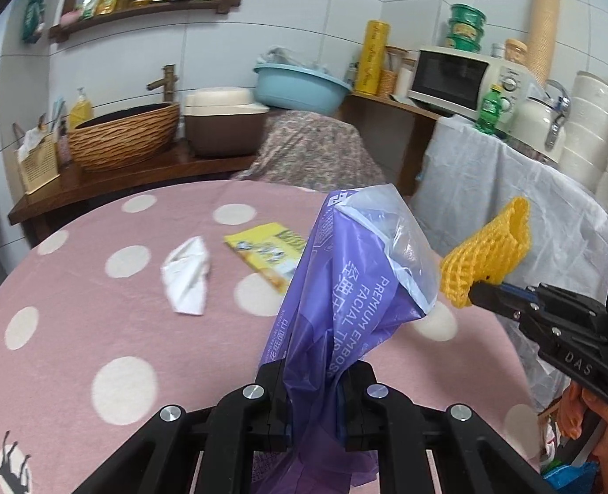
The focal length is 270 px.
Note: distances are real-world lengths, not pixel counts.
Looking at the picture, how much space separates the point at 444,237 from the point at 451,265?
2.045 ft

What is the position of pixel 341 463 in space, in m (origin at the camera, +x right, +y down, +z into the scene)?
(0.013, 0.080, 0.077)

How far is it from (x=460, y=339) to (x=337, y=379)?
0.270 metres

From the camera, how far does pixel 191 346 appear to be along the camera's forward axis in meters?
0.231

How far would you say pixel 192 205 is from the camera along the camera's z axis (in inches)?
17.61

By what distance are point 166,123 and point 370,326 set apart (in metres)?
0.790

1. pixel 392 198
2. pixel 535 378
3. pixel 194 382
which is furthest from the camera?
pixel 535 378

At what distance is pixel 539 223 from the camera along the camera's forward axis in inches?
17.92

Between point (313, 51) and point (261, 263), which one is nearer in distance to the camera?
point (261, 263)

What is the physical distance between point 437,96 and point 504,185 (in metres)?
0.443

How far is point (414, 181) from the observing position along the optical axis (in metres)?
1.090

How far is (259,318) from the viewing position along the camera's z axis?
0.272 metres

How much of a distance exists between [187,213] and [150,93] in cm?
79.0

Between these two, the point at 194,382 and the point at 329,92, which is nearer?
the point at 194,382

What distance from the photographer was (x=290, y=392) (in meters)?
0.075

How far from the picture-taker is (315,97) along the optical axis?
761mm

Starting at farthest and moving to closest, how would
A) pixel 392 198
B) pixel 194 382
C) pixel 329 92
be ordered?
pixel 329 92 → pixel 194 382 → pixel 392 198

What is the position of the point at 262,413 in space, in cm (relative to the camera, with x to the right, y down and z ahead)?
(-1.3, 4.8, 6.8)

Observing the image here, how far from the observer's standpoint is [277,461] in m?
0.075

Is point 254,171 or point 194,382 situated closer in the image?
point 194,382

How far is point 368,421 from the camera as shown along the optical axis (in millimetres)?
62

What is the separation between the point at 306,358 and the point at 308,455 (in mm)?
40

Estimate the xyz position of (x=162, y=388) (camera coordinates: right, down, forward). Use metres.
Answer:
(-0.126, 0.120, 0.189)
